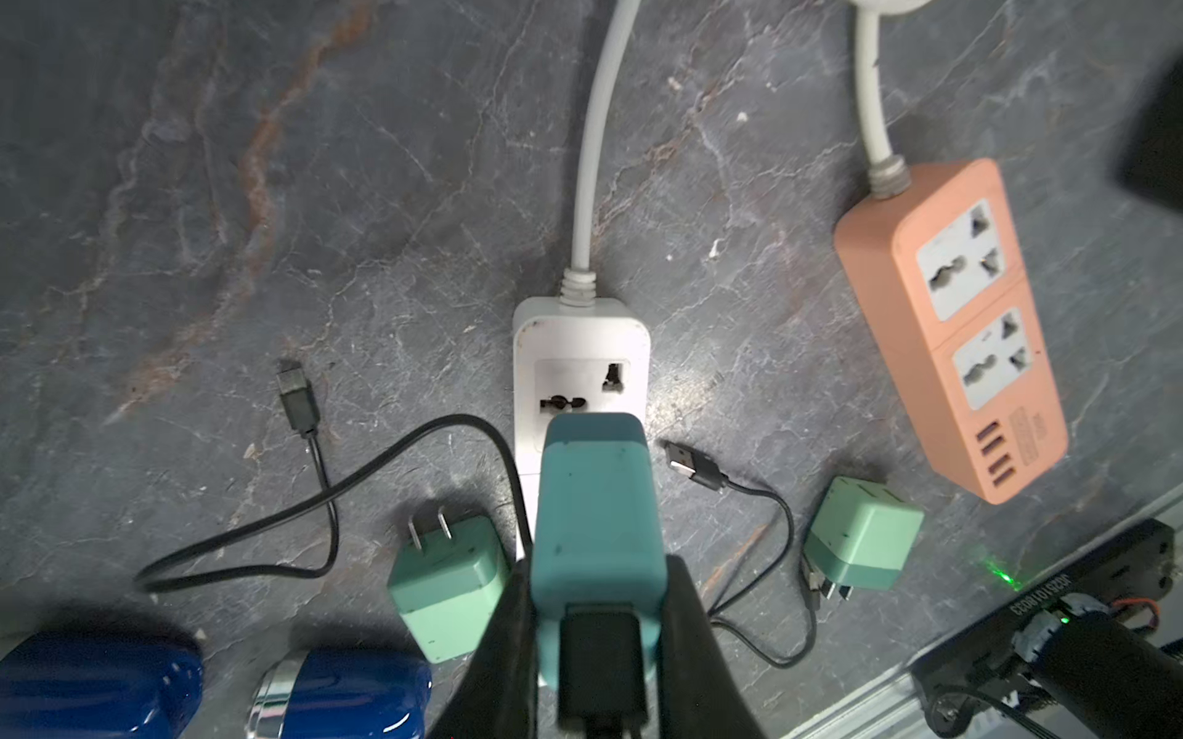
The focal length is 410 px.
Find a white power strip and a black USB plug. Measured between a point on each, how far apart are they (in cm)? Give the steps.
White power strip: at (579, 345), depth ≈ 14.3 cm
Black USB plug: at (599, 659), depth ≈ 6.7 cm
Difference across the image ≈ 5.0 cm
Depth difference = 14.3 - 6.7 = 7.6 cm
Total distance = sqrt(difference across the image^2 + depth difference^2) = sqrt(5.0^2 + 7.6^2) = 9.1 cm
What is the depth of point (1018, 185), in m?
0.191
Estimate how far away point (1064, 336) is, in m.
0.223
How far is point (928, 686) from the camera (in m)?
0.280
